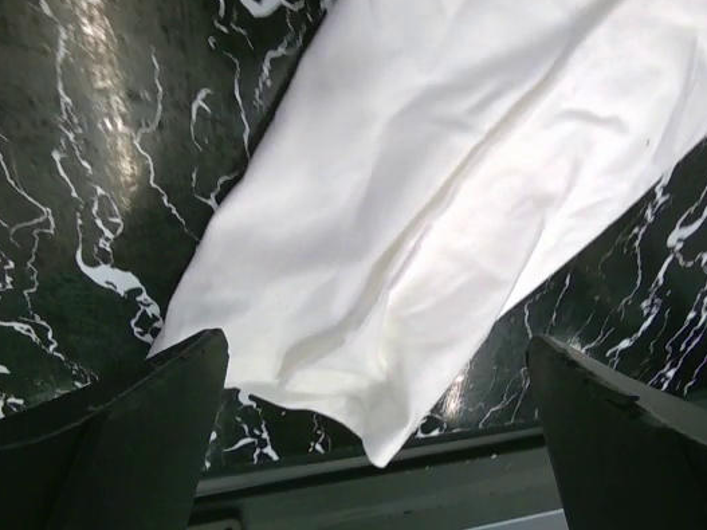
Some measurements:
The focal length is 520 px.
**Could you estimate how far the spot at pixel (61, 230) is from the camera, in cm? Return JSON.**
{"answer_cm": 25.1}

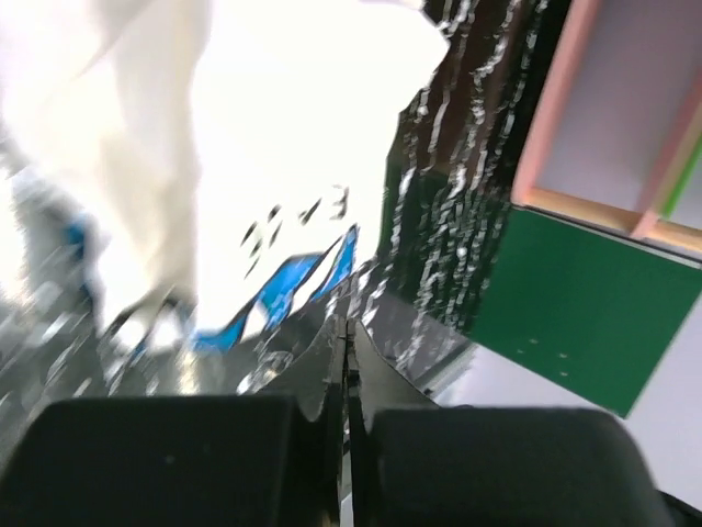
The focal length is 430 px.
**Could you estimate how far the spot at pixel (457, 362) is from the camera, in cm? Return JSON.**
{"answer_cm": 88.0}

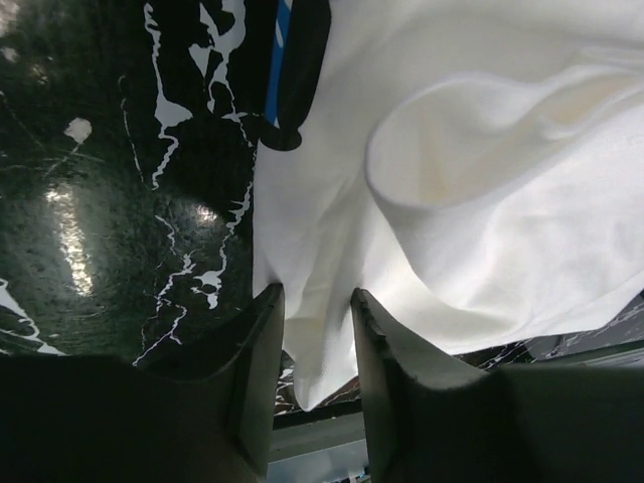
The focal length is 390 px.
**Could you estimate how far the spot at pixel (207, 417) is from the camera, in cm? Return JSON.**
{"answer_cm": 5.8}

